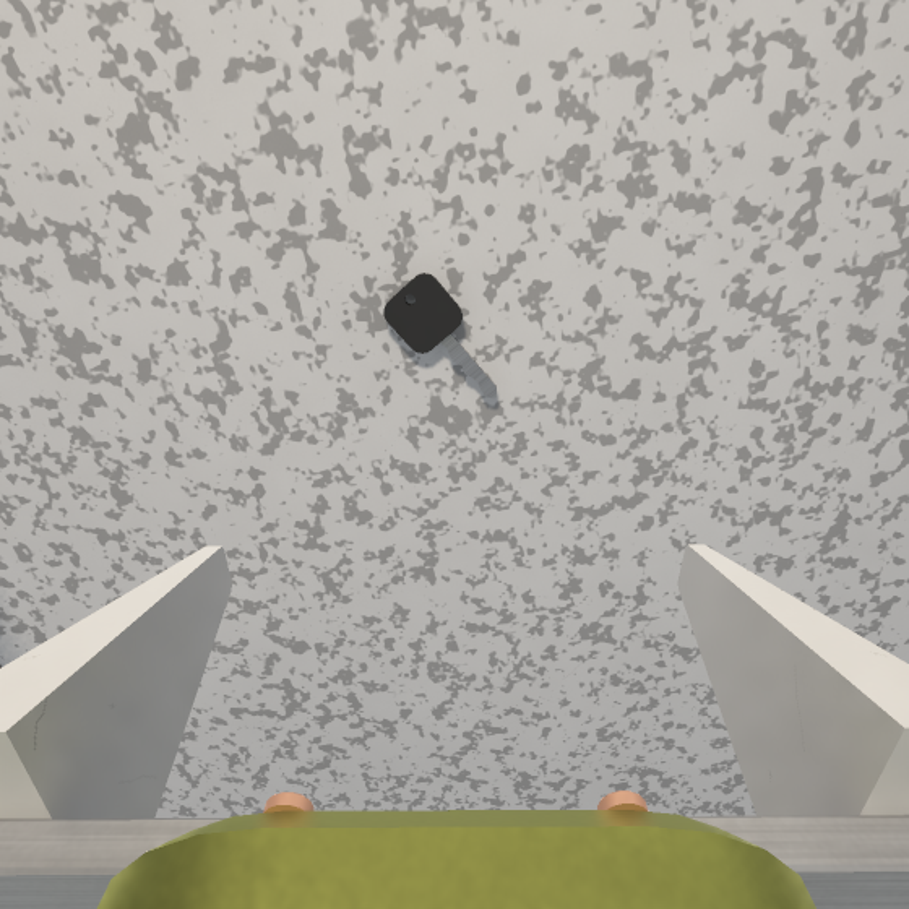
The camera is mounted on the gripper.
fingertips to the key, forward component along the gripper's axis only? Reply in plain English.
Approx. 0.116 m.
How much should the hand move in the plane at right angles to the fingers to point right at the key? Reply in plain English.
You'd go 0.008 m left and 0.022 m up.
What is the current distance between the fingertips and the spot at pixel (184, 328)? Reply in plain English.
0.160 m, roughly.
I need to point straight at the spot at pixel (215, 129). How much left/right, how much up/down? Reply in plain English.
Slide 0.079 m left and 0.086 m up.
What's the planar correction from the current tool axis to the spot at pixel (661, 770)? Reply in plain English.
Jog 0.121 m right and 0.239 m down.
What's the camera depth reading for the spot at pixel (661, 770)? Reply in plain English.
Looks like 0.330 m.
